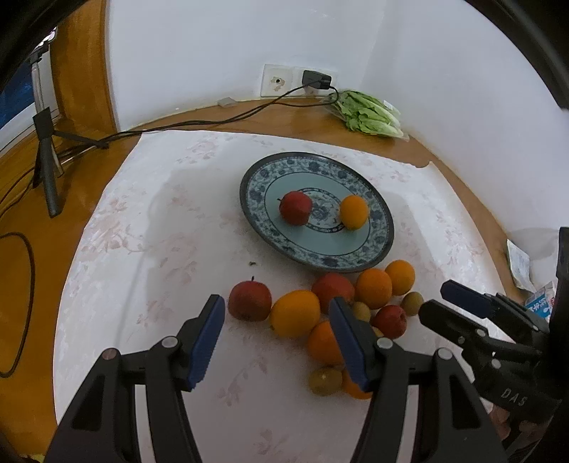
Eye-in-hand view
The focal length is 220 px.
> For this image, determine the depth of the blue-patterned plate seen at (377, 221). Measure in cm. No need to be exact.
About 24cm from the camera.
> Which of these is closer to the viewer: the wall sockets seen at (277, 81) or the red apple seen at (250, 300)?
The red apple is nearer the lens.
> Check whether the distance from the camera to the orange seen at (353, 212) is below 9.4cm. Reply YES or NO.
NO
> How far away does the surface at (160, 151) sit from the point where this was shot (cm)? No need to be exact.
Approximately 26cm.
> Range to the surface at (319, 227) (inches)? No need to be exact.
Depth: 9in.
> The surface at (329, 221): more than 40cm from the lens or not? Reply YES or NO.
NO
